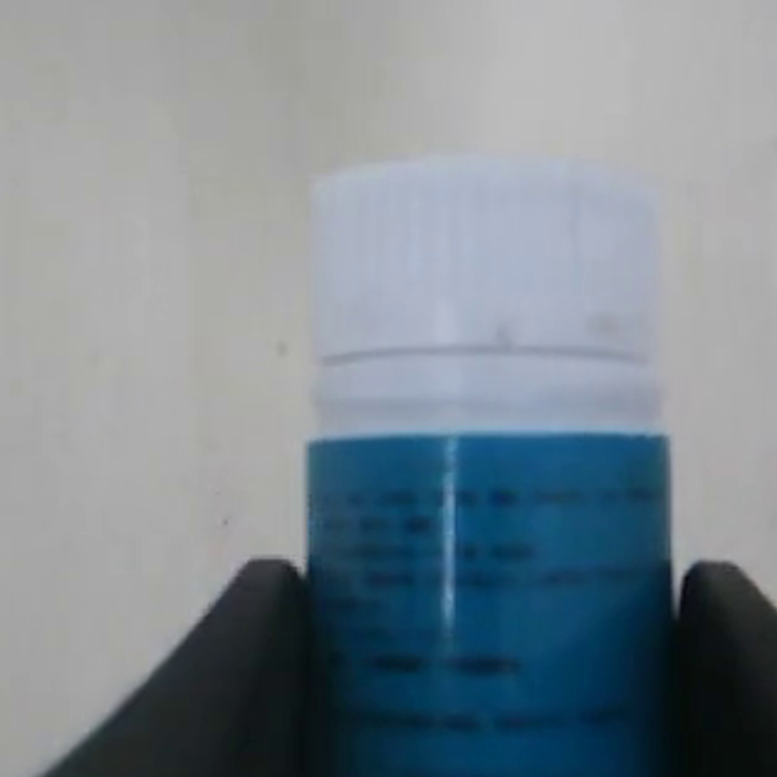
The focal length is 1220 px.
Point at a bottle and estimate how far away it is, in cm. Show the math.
Location: (483, 523)
Edge pixels: (308, 562), (669, 562)
Size in pixels = 669 - 308 = 361 px
Physical size ~ 3.2 cm
Depth = focal length * physical size / size in pixels = 1220 * 3.2 / 361 = 10.8 cm
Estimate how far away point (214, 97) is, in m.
0.172
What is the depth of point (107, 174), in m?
0.162
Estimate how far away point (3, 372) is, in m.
0.152
